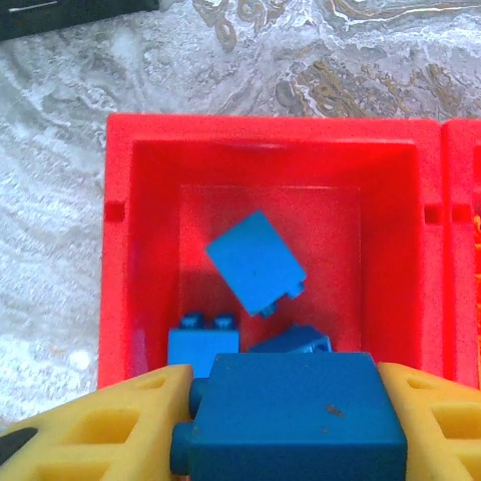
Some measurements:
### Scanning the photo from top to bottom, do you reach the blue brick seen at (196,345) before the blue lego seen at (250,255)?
No

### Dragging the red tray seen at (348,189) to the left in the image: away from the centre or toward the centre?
Toward the centre

